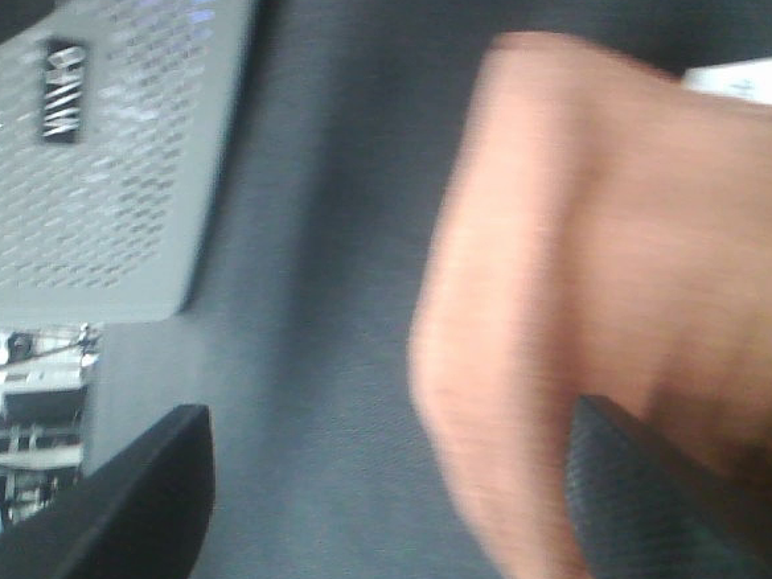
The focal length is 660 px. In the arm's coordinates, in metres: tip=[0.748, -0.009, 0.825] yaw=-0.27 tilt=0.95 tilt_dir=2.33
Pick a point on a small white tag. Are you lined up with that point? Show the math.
Small white tag: at (771, 81)
Going straight down, the gripper lands at: (602, 414)
Offset right in the image ~ 0.042 m
Offset up in the image ~ 0.072 m
Image right, in the arm's axes = (cos(yaw), sin(yaw)) = (cos(-0.27), sin(-0.27)) = (0.964, -0.267)
Image up, in the arm's axes = (-sin(yaw), cos(yaw)) = (0.267, 0.964)
Move = offset right * image right + offset up * image up = 0.042 * (0.964, -0.267) + 0.072 * (0.267, 0.964) = (0.060, 0.058) m
Goal = tip + move = (0.748, -0.009) + (0.060, 0.058) = (0.808, 0.049) m
Length of the move = sqrt(0.060**2 + 0.058**2) = 0.083 m
Lined up (within 0.02 m)? 0.083 >= 0.02, so no
